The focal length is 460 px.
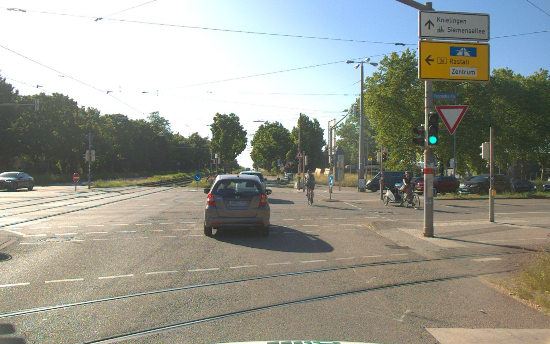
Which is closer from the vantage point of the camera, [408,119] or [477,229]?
[477,229]

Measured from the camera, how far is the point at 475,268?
320 inches

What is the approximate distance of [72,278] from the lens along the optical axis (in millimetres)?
7182

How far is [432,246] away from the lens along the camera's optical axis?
10.8m

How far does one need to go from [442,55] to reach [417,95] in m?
50.4

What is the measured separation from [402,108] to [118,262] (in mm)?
52609

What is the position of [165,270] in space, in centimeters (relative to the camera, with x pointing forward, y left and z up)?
(764, 189, -160)

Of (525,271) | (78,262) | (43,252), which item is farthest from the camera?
(43,252)

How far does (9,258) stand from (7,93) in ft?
252

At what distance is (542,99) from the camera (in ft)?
220

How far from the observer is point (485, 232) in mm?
13693

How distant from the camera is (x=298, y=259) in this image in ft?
29.2

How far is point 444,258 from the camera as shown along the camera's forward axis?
364 inches

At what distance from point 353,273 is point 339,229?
6.18 meters

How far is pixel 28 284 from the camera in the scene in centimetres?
671

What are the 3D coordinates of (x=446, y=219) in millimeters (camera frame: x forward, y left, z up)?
(17667, -6387, -1814)

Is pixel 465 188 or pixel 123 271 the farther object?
pixel 465 188

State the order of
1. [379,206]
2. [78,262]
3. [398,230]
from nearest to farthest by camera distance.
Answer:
[78,262] < [398,230] < [379,206]

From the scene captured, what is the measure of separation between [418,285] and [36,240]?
9009 mm

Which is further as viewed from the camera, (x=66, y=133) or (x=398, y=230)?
(x=66, y=133)

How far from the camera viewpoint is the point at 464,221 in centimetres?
1674

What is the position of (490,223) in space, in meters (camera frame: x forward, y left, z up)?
(16.03, -7.32, -1.80)

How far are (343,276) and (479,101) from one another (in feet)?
195
